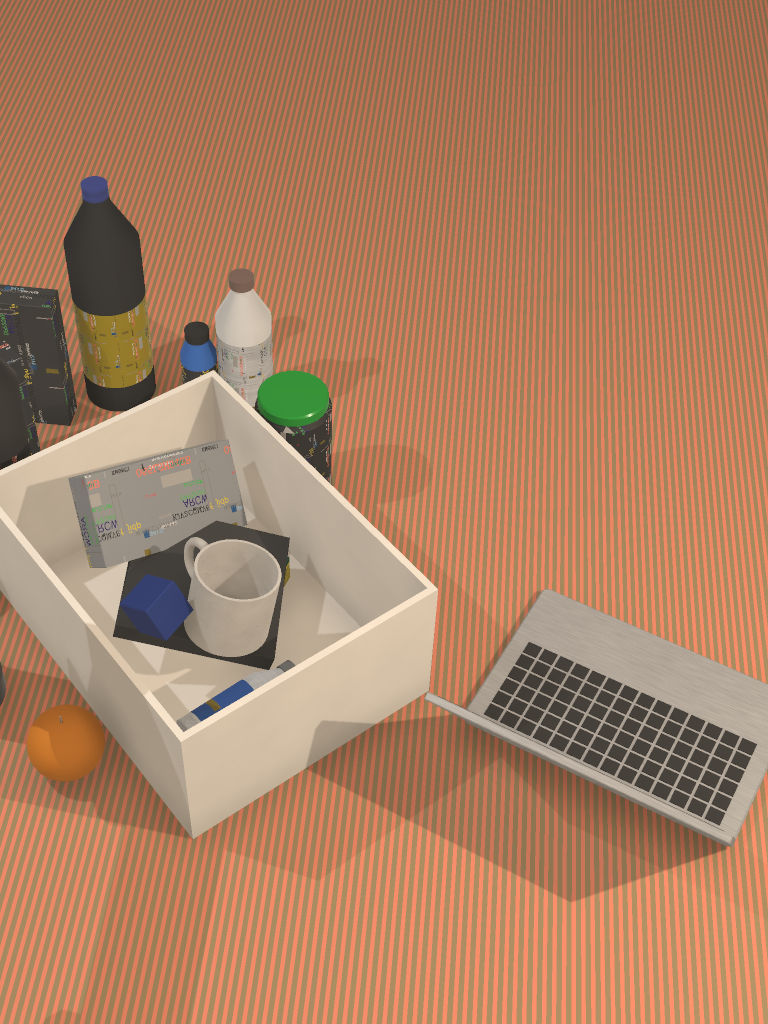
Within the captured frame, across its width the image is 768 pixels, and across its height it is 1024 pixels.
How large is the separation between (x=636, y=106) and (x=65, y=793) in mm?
1491

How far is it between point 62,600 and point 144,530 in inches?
5.84

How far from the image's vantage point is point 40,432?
1.823 m

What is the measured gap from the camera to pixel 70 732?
1443 millimetres

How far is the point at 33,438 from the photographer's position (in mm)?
1747

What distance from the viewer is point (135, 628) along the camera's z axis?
1.506 meters

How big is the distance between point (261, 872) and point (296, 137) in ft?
4.161

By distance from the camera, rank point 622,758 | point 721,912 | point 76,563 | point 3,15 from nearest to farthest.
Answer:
point 721,912 → point 622,758 → point 76,563 → point 3,15

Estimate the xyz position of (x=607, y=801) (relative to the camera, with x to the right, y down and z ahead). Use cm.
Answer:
(22.7, 29.4, 148.9)

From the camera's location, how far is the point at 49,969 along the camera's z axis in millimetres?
1349

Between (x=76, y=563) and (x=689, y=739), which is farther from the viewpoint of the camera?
(x=76, y=563)

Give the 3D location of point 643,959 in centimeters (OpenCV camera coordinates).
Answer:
(24.3, 41.9, 137.4)

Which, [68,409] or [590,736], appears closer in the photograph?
[590,736]

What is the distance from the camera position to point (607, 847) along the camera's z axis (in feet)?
4.769

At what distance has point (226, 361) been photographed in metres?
1.788

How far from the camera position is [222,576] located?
1538 mm

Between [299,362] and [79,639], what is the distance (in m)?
0.603
